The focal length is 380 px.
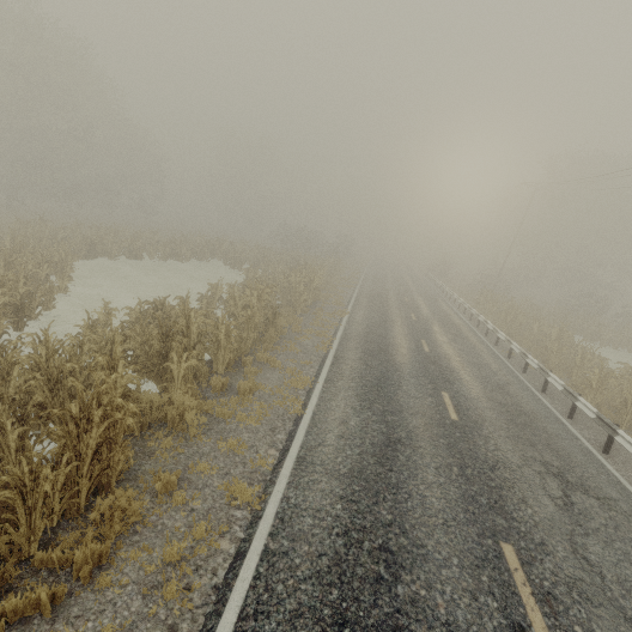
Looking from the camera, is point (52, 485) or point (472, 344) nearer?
point (52, 485)

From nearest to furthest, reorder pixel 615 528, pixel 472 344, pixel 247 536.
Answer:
pixel 247 536 → pixel 615 528 → pixel 472 344

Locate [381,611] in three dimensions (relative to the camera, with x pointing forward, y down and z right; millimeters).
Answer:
(4781, 3520, 767)

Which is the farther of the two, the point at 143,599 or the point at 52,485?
the point at 52,485

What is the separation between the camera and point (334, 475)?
23.3 feet

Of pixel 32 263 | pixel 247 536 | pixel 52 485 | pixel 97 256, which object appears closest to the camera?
pixel 52 485

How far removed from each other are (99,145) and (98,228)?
766 inches

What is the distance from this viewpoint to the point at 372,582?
514cm

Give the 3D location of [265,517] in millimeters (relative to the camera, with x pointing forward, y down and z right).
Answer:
(5887, 3031, -780)

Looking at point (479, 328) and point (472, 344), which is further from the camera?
point (479, 328)

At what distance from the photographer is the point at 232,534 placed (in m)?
5.63

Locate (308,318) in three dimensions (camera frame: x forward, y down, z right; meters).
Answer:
(18.35, 0.12, -0.41)

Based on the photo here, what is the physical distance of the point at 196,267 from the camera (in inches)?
1150

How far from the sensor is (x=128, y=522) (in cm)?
547

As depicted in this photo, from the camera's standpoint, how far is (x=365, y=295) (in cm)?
2691

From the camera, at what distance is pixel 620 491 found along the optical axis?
869 centimetres

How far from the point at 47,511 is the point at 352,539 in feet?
13.1
